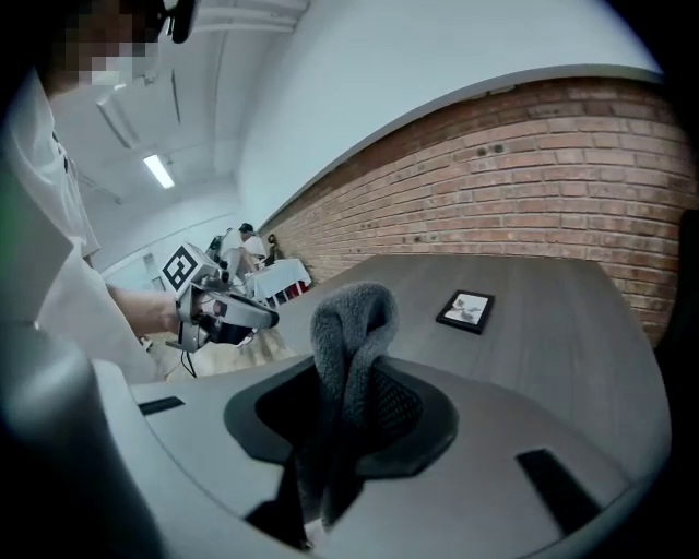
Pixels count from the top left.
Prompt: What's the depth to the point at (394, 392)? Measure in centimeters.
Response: 6.9 centimeters.

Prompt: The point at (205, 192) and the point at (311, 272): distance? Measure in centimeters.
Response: 338.5 centimeters.

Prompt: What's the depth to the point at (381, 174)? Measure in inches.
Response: 34.7 inches.

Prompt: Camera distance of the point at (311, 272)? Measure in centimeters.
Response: 216.1 centimeters.

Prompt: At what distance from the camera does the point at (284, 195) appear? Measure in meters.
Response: 1.612 meters.

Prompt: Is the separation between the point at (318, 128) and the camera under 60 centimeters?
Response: No.

